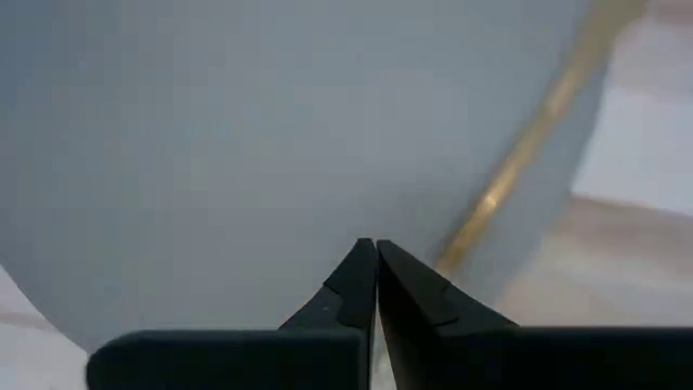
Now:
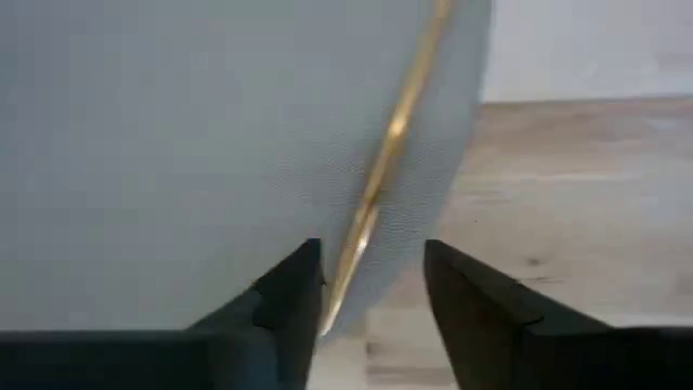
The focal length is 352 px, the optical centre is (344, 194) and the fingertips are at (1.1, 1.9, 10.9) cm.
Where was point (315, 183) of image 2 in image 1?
[403, 234]
